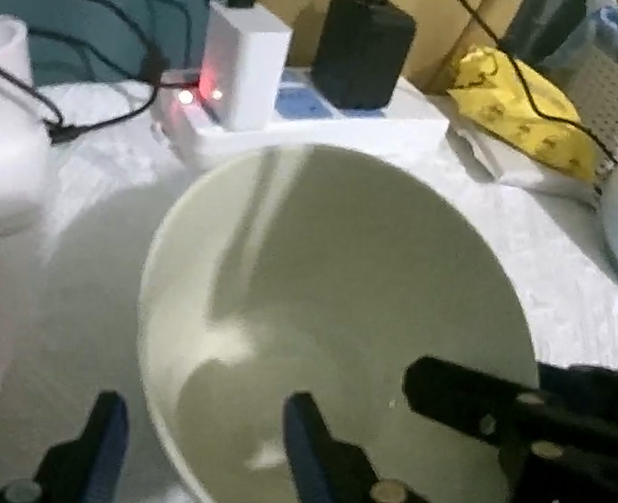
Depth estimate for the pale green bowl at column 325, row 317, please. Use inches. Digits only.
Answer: 7.0
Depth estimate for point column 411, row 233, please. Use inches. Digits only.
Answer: 6.2
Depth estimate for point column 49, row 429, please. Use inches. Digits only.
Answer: 5.1
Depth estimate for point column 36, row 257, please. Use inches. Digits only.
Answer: 6.7
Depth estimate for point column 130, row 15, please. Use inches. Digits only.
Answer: 9.2
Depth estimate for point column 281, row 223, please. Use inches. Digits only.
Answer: 6.2
